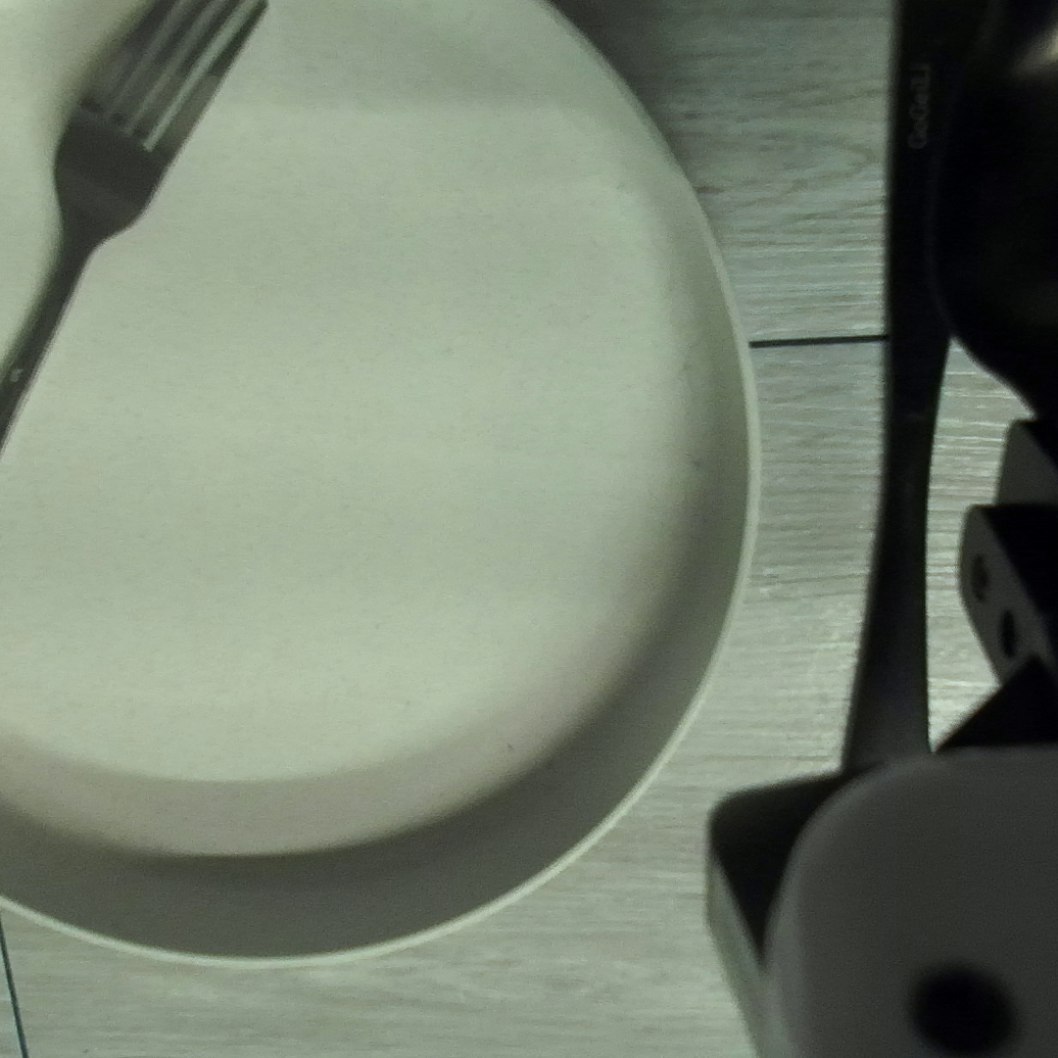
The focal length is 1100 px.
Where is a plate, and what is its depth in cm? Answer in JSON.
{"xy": [284, 691], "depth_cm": 28.2}
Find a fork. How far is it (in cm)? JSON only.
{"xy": [161, 71], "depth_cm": 24.2}
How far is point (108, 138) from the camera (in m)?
0.242
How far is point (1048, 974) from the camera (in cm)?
7.0
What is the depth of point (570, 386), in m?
0.261
